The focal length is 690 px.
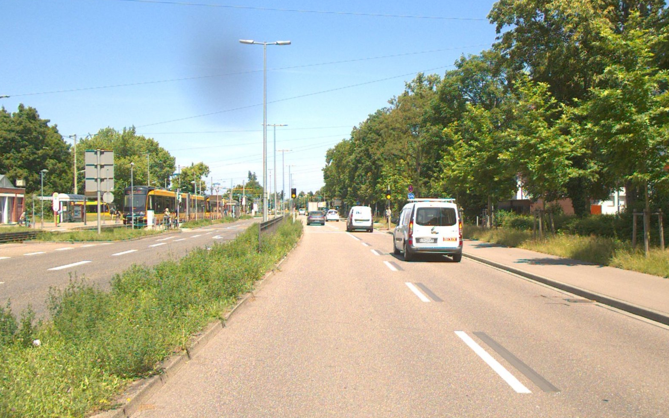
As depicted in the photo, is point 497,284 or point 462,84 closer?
point 497,284

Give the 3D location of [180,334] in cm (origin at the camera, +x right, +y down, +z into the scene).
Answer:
(-157, 121, 707)

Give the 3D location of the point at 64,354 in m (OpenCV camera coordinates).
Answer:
(-2.47, 1.27, 6.37)

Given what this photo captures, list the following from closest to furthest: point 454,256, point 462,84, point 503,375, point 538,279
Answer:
point 503,375 → point 538,279 → point 454,256 → point 462,84

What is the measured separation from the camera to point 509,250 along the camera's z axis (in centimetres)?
2410

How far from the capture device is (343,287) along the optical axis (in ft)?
44.8

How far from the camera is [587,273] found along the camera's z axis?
1593cm

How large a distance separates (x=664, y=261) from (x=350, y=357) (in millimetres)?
10797

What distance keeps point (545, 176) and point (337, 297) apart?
51.6ft

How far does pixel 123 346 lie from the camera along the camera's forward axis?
5.84 m

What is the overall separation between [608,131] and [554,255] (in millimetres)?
5244

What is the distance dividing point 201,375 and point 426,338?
308cm

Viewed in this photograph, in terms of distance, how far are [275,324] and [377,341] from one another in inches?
70.7

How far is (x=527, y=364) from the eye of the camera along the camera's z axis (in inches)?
273

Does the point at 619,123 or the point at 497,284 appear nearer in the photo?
the point at 497,284

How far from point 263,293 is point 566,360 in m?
6.55

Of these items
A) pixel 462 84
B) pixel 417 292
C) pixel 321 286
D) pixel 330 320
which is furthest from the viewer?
pixel 462 84

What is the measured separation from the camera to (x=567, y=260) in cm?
1953

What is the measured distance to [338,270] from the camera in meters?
17.4

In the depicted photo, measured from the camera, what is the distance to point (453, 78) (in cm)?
5453

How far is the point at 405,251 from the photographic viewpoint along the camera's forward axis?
73.1 feet

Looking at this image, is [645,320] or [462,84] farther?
[462,84]

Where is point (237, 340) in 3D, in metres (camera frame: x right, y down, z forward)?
(-1.14, 1.47, 8.13)
